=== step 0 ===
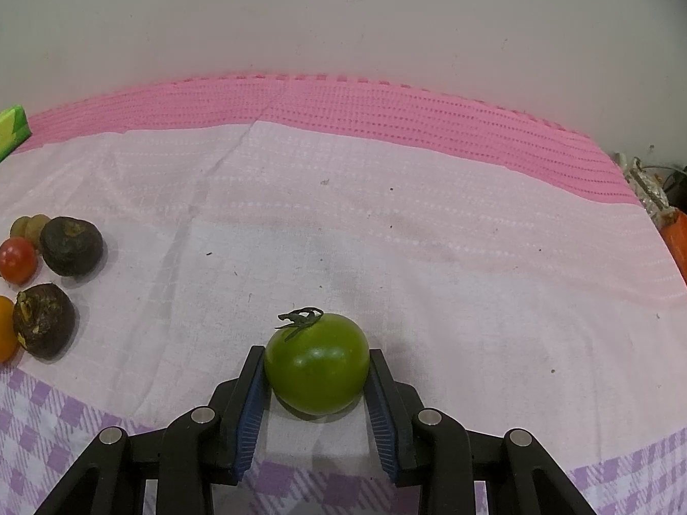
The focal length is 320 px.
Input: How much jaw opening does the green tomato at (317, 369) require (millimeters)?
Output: 37 mm
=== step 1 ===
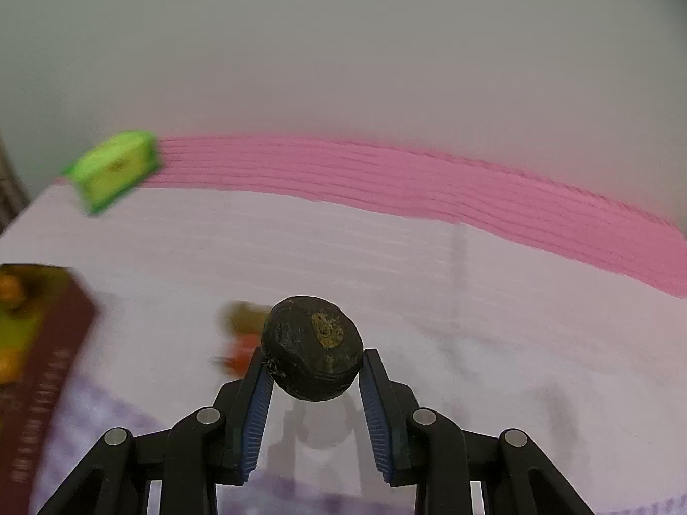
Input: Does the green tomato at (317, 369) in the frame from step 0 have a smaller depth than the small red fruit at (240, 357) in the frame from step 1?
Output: yes
